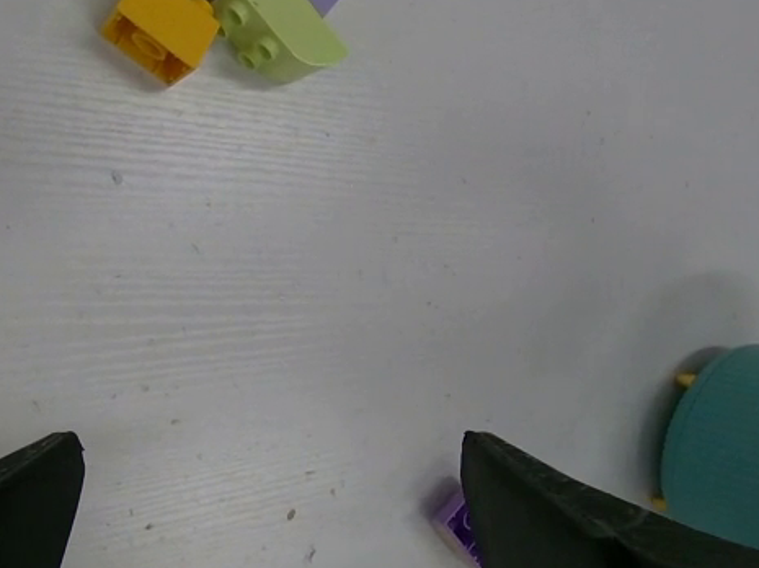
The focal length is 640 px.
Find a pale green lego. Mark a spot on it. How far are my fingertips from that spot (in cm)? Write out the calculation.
Where the fingertips would meet: pixel (266, 446), depth ≈ 14.9 cm
Pale green lego: pixel (281, 39), depth ≈ 23.3 cm
Forward = object depth − fingertip depth = 23.3 − 14.9 = 8.4 cm
Right of the fingertips ≈ 0.2 cm
Down from the fingertips ≈ -14.0 cm
Distance = √(forward² + right² + down²) = √(8.4² + 0.2² + (-14.0)²) = 16.3 cm
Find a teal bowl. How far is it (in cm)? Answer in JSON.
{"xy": [735, 480], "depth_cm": 37.4}
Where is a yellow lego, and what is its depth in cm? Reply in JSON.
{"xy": [162, 25], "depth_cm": 21.4}
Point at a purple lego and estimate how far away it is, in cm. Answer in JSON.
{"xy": [452, 521], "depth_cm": 33.6}
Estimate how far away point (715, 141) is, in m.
0.40
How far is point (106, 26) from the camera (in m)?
0.23
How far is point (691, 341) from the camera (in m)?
0.43
